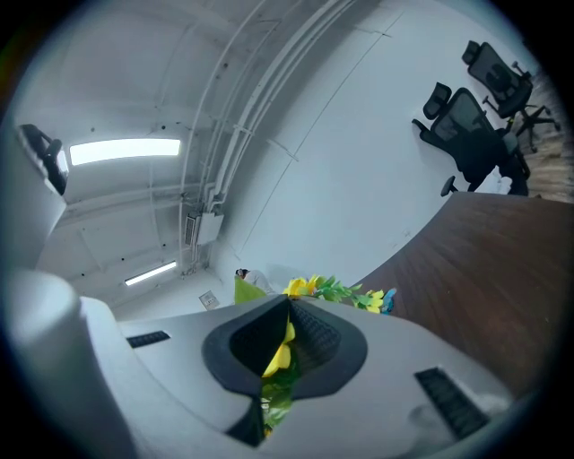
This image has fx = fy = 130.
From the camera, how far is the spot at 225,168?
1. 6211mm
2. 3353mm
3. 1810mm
3
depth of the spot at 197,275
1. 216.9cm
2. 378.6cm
2
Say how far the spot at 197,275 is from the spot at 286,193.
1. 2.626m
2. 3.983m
2
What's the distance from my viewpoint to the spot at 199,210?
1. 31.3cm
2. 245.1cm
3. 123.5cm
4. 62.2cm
2
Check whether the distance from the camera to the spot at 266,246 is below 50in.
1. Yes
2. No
2
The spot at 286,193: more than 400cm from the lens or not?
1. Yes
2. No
2
